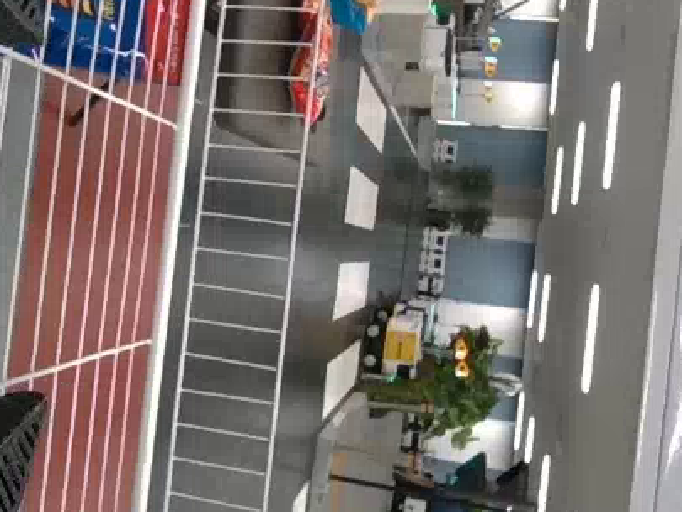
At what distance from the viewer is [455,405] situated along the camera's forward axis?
7.770m

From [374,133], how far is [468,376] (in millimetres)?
3082

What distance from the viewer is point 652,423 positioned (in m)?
0.442

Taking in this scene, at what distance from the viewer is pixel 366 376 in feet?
25.890

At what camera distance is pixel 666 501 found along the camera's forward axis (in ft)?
1.454

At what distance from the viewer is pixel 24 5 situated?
0.146m

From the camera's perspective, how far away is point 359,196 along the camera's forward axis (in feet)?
21.455

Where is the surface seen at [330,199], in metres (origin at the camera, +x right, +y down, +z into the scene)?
(-0.088, -0.474, 5.507)

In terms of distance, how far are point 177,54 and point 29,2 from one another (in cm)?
37.6

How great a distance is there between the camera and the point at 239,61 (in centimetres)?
109.2

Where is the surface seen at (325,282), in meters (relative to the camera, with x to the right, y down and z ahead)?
(-0.132, 0.213, 5.604)

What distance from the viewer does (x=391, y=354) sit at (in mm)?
7973

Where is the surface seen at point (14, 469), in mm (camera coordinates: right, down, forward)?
(-68, 44, 136)

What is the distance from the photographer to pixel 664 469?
44.3 centimetres
